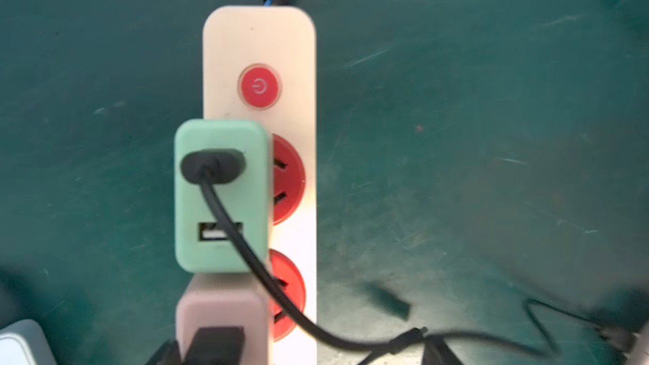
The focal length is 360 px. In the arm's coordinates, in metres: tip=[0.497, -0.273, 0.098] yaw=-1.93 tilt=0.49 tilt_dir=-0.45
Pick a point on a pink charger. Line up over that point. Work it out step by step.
Pink charger: pixel (223, 309)
Going straight down, the gripper lands at: (294, 276)
Gap right in the image ≈ -0.020 m
Gap up in the image ≈ 0.008 m, after correcting for the viewing angle (in raw pixels, the point is below the landing spot)
Image right, in the arm's axes = (cos(yaw), sin(yaw)) = (cos(-1.93), sin(-1.93)) = (-0.352, -0.936)
Image up, in the arm's axes = (-sin(yaw), cos(yaw)) = (0.936, -0.352)
Move = gap right × image right + gap up × image up = -0.020 × (-0.352, -0.936) + 0.008 × (0.936, -0.352) = (0.015, 0.016) m
Target = tip + move = (0.497, -0.273) + (0.015, 0.016) = (0.512, -0.257) m
Distance to move = √(0.015² + 0.016²) = 0.022 m
Lined up before the move (within 0.02 m)? 0.022 ≥ 0.02, so no
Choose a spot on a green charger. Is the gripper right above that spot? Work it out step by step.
Green charger: pixel (223, 194)
Going straight down, the gripper lands at: (294, 276)
Gap right in the image ≈ -0.020 m
Gap up in the image ≈ 0.037 m
Image right, in the arm's axes = (cos(yaw), sin(yaw)) = (cos(-1.93), sin(-1.93)) = (-0.352, -0.936)
Image up, in the arm's axes = (-sin(yaw), cos(yaw)) = (0.936, -0.352)
Move = gap right × image right + gap up × image up = -0.020 × (-0.352, -0.936) + 0.037 × (0.936, -0.352) = (0.042, 0.006) m
Target = tip + move = (0.497, -0.273) + (0.042, 0.006) = (0.539, -0.267) m
Distance to move = √(0.042² + 0.006²) = 0.042 m
Lined up (within 0.02 m)? 0.042 ≥ 0.02, so no
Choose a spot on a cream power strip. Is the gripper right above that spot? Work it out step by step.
Cream power strip: pixel (260, 42)
Going straight down, the gripper lands at: (294, 276)
Gap right in the image ≈ -0.013 m
Gap up in the image ≈ 0.089 m
Image right, in the arm's axes = (cos(yaw), sin(yaw)) = (cos(-1.93), sin(-1.93)) = (-0.352, -0.936)
Image up, in the arm's axes = (-sin(yaw), cos(yaw)) = (0.936, -0.352)
Move = gap right × image right + gap up × image up = -0.013 × (-0.352, -0.936) + 0.089 × (0.936, -0.352) = (0.088, -0.019) m
Target = tip + move = (0.497, -0.273) + (0.088, -0.019) = (0.585, -0.292) m
Distance to move = √(0.088² + (-0.019)²) = 0.090 m
Lined up (within 0.02 m)? 0.090 ≥ 0.02, so no
